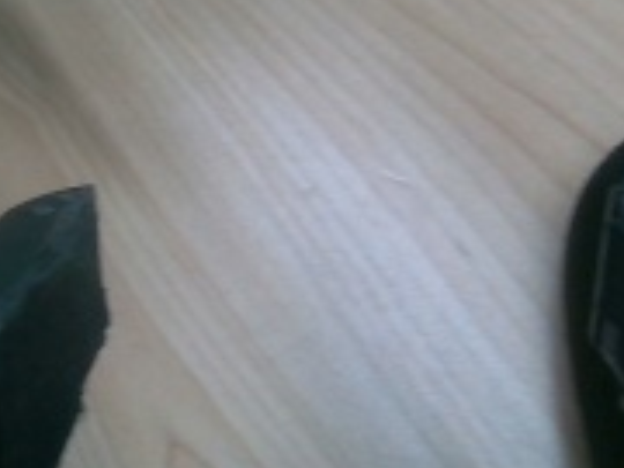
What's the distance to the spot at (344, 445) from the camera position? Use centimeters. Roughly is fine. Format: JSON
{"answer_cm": 16}
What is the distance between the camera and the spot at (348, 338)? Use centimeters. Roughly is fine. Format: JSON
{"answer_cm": 17}
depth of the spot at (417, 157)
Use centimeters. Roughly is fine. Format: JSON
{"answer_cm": 20}
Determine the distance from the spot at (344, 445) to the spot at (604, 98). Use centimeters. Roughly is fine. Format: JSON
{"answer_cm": 11}
